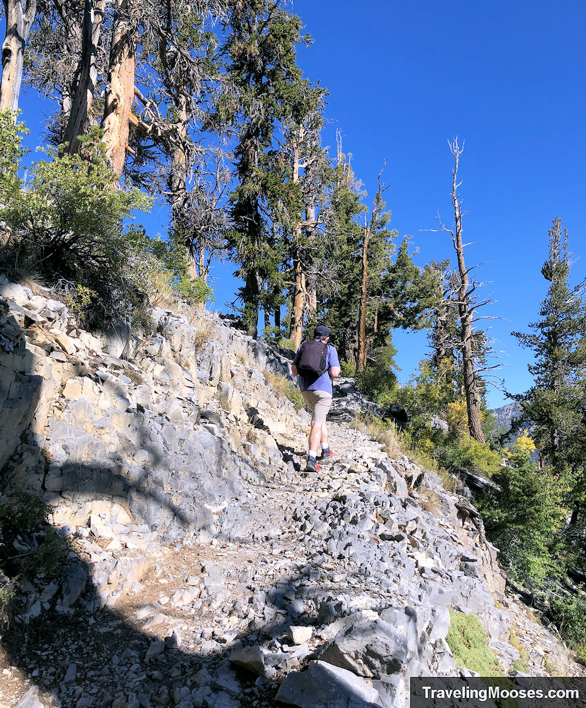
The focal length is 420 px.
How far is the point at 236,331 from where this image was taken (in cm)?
1254

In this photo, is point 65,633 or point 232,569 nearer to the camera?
point 65,633

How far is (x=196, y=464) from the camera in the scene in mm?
4734

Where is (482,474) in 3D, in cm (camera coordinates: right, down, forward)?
(544, 348, 1198)

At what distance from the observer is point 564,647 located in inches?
301

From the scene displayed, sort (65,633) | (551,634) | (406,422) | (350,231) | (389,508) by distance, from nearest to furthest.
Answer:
(65,633)
(389,508)
(551,634)
(406,422)
(350,231)

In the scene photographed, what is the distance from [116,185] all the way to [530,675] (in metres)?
7.87

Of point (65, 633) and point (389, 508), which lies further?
point (389, 508)

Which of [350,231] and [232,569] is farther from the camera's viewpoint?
[350,231]

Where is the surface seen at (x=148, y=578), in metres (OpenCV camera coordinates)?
(-1.19, 1.85, 3.42)

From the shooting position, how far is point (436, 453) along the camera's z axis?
38.2ft

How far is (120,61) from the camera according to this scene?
27.7 ft

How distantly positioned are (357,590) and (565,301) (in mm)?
22405

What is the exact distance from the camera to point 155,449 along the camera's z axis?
173 inches

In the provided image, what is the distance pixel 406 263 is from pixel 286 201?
14.4 meters

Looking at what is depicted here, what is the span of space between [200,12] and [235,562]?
12.5 metres

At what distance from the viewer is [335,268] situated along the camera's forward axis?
69.4ft

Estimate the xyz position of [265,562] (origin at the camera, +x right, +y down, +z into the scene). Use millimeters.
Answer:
(-258, 1939, 3875)

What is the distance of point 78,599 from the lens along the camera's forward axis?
117 inches

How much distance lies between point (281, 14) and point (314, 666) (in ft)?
69.7

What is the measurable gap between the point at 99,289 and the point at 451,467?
9.94 meters

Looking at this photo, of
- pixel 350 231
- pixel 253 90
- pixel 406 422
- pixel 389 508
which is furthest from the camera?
pixel 350 231

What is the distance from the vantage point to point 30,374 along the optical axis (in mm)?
3748
